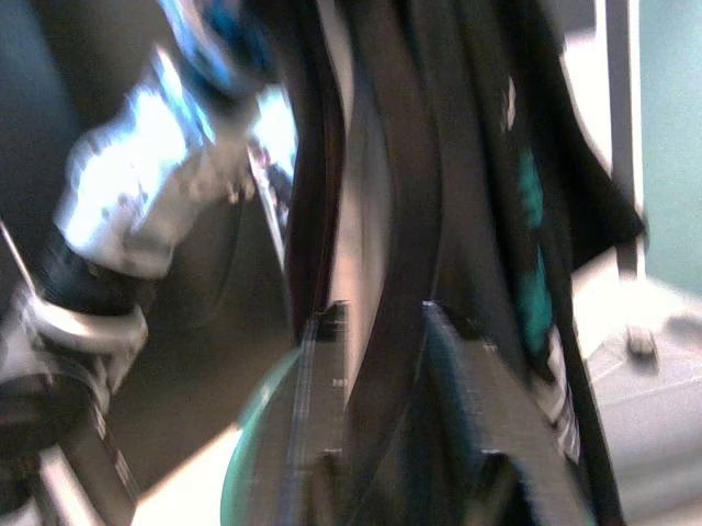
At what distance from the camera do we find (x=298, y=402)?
0.074m

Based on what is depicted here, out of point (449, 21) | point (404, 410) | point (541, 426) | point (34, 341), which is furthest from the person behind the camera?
point (34, 341)

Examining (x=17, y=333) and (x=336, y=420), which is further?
(x=17, y=333)

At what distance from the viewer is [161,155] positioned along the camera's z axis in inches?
9.18

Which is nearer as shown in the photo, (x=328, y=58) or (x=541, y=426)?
(x=541, y=426)

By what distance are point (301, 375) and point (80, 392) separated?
22.1 centimetres

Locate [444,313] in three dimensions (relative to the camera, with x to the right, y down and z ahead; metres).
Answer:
(0.021, 0.014, 0.102)

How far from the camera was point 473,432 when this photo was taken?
7.0 centimetres

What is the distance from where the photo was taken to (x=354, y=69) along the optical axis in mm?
128

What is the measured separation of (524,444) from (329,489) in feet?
0.098

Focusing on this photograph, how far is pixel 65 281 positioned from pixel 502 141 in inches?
9.42

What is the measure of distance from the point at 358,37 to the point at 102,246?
196mm

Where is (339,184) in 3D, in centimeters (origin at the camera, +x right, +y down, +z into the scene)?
(-0.4, -2.1, 13.4)

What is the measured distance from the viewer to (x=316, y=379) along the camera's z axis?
0.255 ft

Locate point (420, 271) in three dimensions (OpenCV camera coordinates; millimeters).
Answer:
(19, 4, 119)

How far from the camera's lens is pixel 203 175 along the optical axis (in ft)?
0.806

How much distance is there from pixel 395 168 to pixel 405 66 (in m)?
0.030

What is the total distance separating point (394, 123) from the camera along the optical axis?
0.404ft

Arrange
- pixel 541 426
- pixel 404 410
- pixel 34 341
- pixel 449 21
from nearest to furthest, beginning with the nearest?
1. pixel 541 426
2. pixel 404 410
3. pixel 449 21
4. pixel 34 341

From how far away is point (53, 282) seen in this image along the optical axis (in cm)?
24.2

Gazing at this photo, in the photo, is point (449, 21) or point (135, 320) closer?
point (449, 21)

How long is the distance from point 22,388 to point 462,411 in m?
0.256

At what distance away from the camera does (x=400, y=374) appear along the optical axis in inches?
4.12
